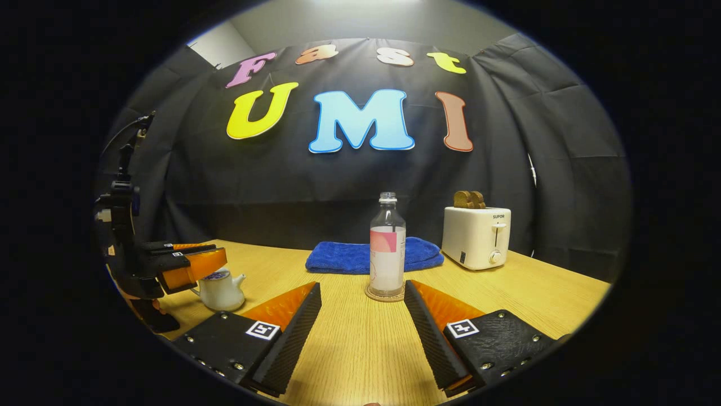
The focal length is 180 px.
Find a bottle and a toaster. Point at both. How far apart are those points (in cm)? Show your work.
Bottle: pixel (386, 223), depth ≈ 27.1 cm
Toaster: pixel (476, 227), depth ≈ 33.6 cm
Gap in the image plane ≈ 22.0 cm
Depth gap = 33.6 - 27.1 = 6.5 cm
Distance = sqrt(gap in the image plane^2 + depth gap^2) = sqrt(22.0^2 + 6.5^2) = 22.9 cm
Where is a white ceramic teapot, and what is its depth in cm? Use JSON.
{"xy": [223, 283], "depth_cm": 17.5}
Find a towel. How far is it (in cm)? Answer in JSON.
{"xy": [336, 257], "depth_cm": 42.8}
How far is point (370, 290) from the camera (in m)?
0.294
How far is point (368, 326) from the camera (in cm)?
19.4
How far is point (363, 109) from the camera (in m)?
0.567
